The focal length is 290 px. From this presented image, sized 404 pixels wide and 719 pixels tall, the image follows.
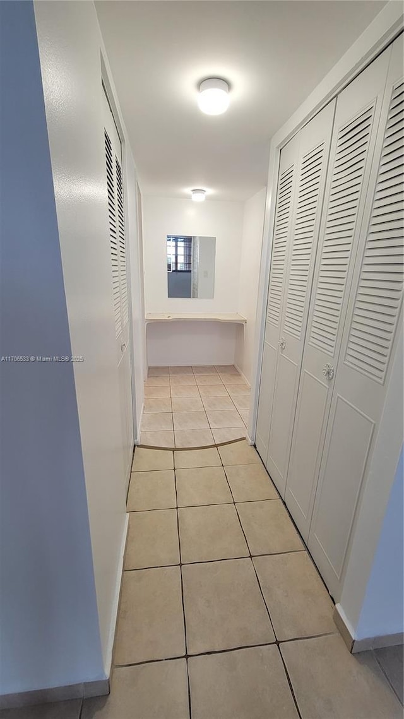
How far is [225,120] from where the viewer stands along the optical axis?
1739 millimetres

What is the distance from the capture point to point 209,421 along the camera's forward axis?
9.41ft

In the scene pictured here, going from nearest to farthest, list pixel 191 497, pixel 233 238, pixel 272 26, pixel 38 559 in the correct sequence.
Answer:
pixel 38 559, pixel 272 26, pixel 191 497, pixel 233 238

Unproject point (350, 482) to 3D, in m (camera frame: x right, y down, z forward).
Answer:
(0.62, 0.52, 1.21)

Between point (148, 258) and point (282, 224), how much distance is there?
239 centimetres

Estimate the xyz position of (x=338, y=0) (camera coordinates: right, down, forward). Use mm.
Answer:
(458, -1207, 969)

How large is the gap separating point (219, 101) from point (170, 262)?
2.54 m

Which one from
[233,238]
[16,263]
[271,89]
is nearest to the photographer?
[16,263]

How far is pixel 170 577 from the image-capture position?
55.5 inches

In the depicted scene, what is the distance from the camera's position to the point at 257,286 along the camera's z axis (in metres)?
3.44

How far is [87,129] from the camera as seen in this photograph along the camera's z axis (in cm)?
87

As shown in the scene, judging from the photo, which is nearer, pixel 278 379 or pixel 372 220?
pixel 372 220

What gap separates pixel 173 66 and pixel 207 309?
2.95m

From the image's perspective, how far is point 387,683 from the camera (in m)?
1.07

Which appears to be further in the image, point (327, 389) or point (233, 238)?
point (233, 238)

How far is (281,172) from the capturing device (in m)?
1.91

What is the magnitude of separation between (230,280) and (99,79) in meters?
3.15

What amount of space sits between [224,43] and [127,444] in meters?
2.13

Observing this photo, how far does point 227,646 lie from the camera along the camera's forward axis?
116cm

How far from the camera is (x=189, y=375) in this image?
13.4 feet

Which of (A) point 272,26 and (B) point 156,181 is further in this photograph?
(B) point 156,181

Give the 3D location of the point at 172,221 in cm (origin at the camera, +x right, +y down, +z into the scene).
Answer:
(-39, -182, 380)

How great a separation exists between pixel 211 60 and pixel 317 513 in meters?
2.18
